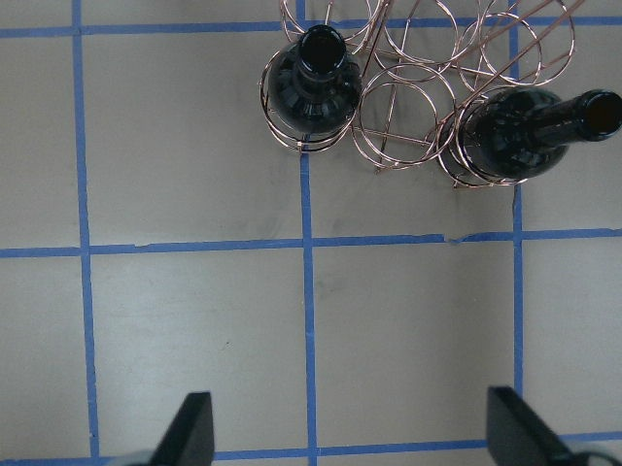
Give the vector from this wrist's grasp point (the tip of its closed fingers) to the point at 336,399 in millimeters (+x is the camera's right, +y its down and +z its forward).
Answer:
(12, 132, 349)

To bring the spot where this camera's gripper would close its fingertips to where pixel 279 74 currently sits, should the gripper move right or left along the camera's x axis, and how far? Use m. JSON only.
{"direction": "left", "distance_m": 0.038}

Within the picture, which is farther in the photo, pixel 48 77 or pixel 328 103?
pixel 48 77

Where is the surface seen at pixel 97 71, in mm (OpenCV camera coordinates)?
(-238, -172, 485)

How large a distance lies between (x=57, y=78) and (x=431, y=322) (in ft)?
1.61

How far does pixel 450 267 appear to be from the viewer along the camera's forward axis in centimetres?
50.7

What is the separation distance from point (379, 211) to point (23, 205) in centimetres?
39.0

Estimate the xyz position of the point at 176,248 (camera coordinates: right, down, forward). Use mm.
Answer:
(-155, 20, 496)

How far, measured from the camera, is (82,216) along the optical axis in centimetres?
49.1

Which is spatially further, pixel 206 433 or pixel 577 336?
pixel 577 336

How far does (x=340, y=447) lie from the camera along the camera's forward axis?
20.10 inches

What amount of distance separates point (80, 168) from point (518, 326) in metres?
0.52

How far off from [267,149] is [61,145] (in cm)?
22.4

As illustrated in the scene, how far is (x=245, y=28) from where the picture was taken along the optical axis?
1.604ft

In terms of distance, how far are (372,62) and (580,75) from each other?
0.24 meters

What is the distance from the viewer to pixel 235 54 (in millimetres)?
490

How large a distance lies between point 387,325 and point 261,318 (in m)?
0.14

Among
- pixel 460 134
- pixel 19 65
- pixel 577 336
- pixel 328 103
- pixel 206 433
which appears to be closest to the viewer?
pixel 206 433

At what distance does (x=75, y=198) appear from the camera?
0.49 meters

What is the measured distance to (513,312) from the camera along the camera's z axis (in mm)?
512

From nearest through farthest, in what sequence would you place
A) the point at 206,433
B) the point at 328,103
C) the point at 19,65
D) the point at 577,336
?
the point at 206,433, the point at 328,103, the point at 19,65, the point at 577,336

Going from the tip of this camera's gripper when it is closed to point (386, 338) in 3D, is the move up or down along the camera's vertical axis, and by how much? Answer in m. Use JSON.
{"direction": "down", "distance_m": 0.062}

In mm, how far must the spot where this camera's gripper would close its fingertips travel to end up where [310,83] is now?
206

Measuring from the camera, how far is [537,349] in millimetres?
514

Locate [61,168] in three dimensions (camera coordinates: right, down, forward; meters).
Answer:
(-0.278, -0.067, 0.488)

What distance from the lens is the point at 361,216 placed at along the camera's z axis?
501 mm

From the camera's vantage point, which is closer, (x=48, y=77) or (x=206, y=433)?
(x=206, y=433)
